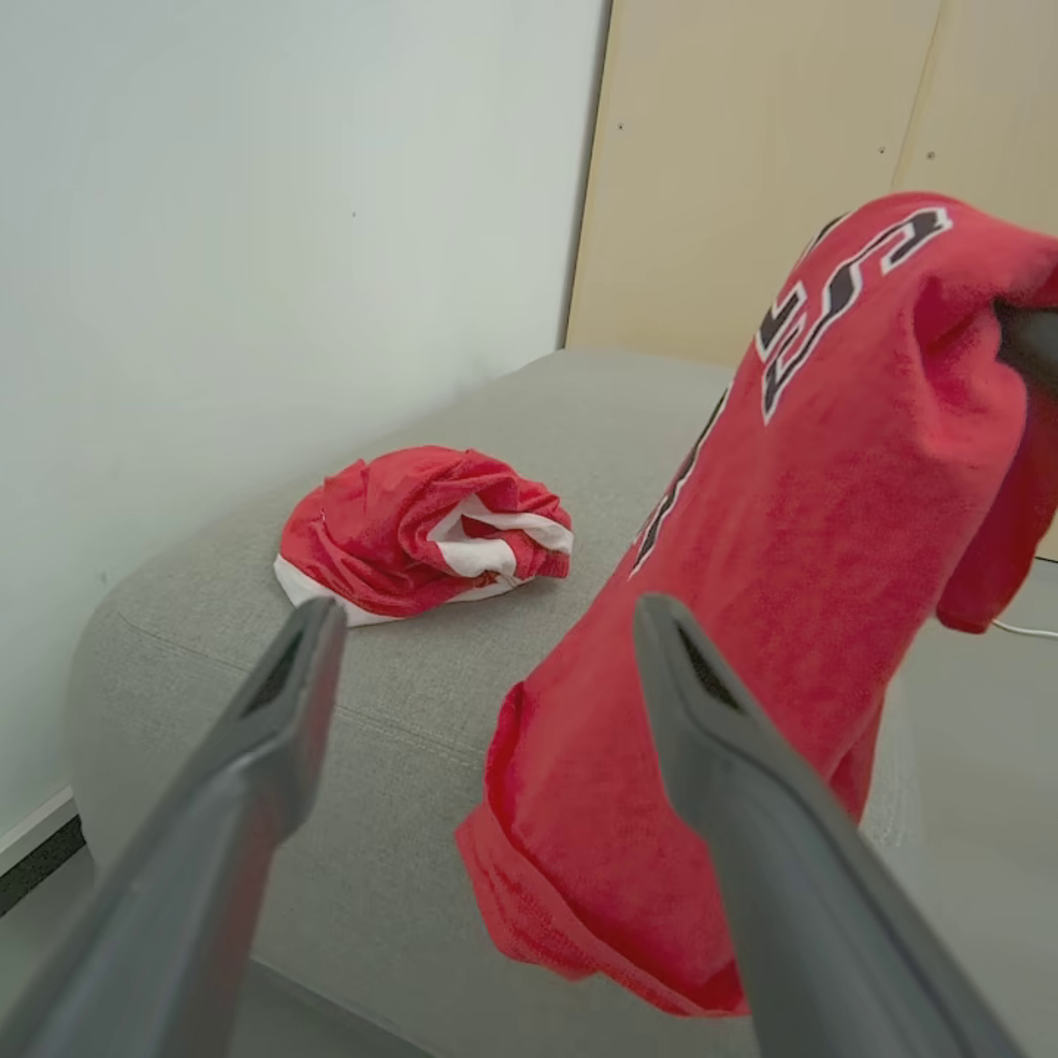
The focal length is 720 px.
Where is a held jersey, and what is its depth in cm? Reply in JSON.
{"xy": [822, 500], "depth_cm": 18.2}
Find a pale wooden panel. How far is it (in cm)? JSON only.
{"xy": [778, 134], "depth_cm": 133.8}
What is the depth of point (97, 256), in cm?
55.8
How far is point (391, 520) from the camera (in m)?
0.432
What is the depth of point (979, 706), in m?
1.031
